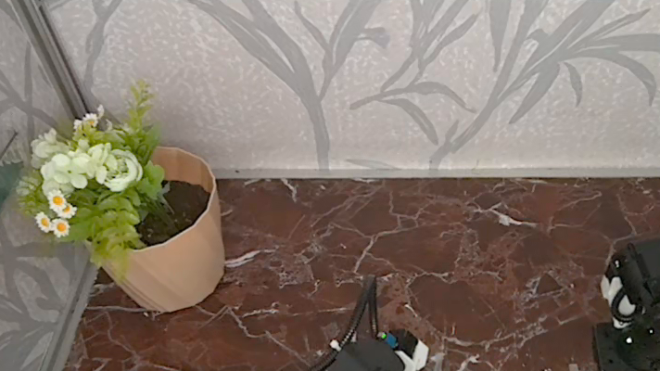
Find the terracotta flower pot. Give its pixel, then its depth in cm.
(179, 262), 91.8 cm
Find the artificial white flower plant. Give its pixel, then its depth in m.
(95, 181), 0.804 m
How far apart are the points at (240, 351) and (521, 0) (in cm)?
67.0
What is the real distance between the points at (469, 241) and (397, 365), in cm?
48.5
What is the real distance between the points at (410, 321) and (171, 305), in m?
0.36
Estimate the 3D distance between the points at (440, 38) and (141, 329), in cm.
64.3
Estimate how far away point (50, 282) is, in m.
1.09
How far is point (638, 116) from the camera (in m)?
1.19
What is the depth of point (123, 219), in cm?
81.6
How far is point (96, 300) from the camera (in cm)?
106.2
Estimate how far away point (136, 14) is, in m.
1.02
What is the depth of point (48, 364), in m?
1.05
